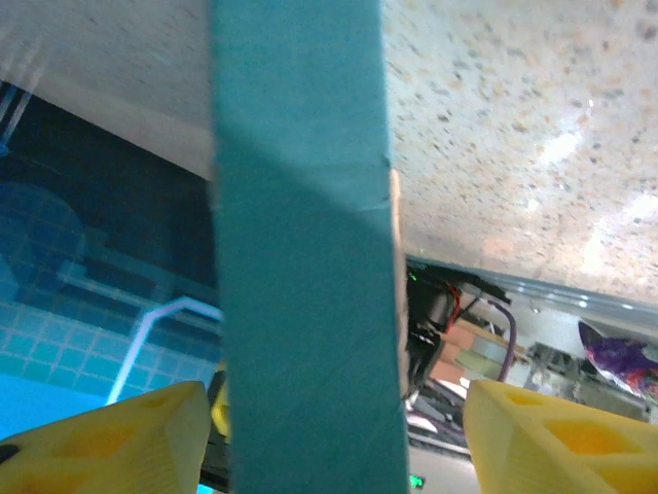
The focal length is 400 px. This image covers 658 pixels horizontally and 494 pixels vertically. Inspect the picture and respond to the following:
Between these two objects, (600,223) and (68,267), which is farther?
(68,267)

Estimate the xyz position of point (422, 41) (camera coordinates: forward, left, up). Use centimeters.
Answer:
(9.7, -2.2, 5.1)

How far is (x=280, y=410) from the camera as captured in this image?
2.43 inches

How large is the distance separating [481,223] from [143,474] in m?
0.201

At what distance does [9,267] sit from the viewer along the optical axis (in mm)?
608

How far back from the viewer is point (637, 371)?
0.322 meters

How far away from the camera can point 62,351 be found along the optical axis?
0.645 meters

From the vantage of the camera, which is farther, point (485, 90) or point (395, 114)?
point (395, 114)

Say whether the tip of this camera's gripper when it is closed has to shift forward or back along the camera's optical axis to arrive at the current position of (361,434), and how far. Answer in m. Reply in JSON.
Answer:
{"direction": "back", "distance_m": 0.031}

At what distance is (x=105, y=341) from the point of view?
666mm

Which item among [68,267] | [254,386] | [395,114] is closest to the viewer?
[254,386]

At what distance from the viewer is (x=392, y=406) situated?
6.1cm

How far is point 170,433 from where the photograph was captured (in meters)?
0.073

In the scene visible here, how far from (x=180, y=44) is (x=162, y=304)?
1.981ft

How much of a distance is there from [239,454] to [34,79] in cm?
50.5

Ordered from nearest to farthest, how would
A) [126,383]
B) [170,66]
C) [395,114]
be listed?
[395,114] → [170,66] → [126,383]

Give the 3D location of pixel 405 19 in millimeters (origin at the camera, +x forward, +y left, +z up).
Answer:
(91, -17, 53)

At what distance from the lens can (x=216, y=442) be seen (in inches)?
8.38

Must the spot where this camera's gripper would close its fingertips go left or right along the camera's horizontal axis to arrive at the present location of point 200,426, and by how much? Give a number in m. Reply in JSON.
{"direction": "left", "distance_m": 0.030}

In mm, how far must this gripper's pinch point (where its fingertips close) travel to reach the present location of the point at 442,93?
88

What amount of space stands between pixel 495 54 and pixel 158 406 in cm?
10.3

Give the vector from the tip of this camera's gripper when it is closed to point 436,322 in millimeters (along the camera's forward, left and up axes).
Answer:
(382, -124, -50)

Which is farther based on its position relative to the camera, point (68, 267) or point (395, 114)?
point (68, 267)

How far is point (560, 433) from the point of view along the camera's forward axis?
0.070 m

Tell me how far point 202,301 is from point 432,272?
43.2 centimetres

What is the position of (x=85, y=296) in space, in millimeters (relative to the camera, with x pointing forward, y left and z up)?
(649, 398, -74)

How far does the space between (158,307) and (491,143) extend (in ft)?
2.211
